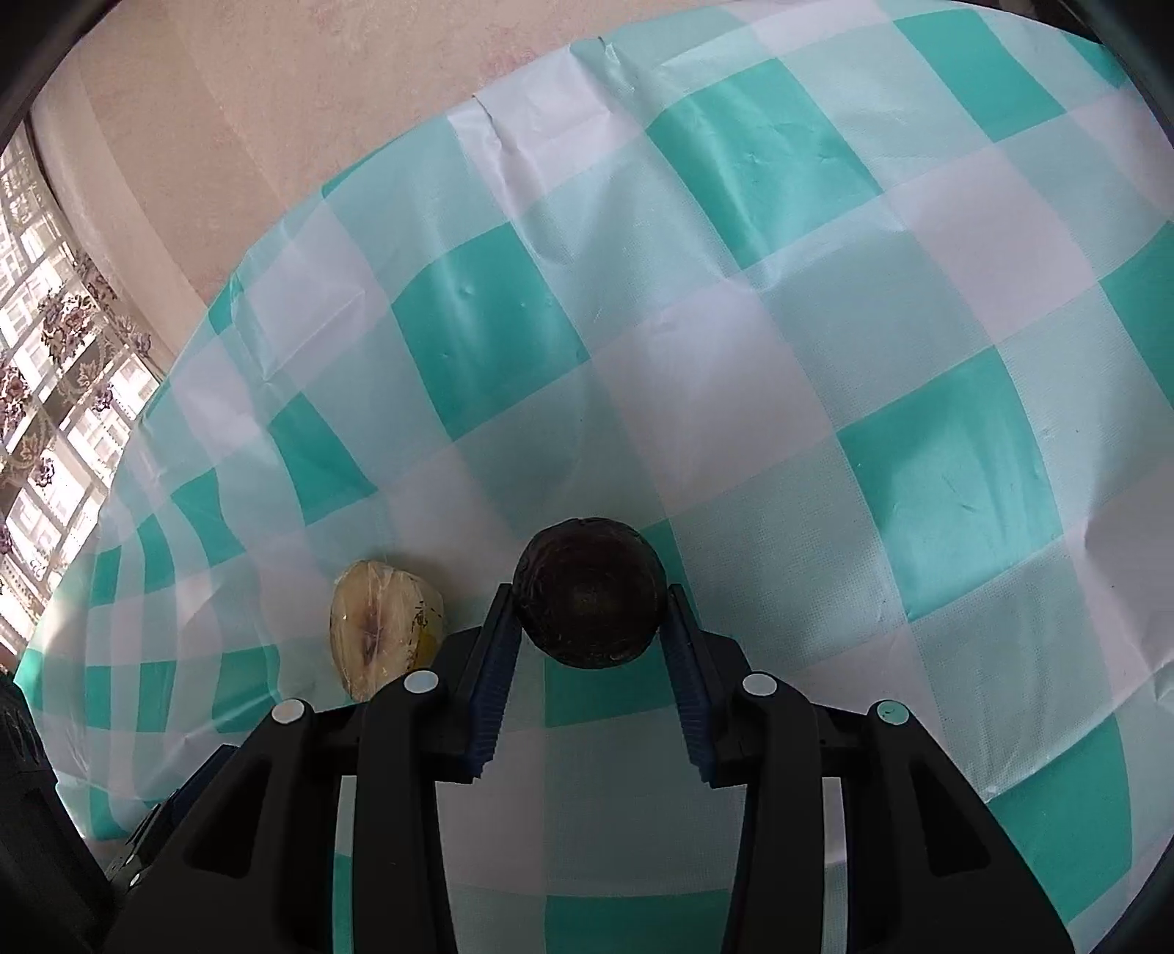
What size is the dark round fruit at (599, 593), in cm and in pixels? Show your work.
Physical size ≈ 3.9 cm
Endpoints: (513, 593), (665, 593)
Size in pixels = 665 - 513 = 152 px
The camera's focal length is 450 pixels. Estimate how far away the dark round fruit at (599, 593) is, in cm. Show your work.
Distance = focal length * physical size / size in pixels = 450 * 3.9 / 152 = 11.5 cm
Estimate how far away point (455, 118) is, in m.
0.114
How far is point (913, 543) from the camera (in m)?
0.097
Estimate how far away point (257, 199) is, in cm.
51.5
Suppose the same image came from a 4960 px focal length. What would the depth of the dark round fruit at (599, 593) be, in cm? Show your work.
Distance = focal length * physical size / size in pixels = 4960 * 3.9 / 152 = 127.3 cm
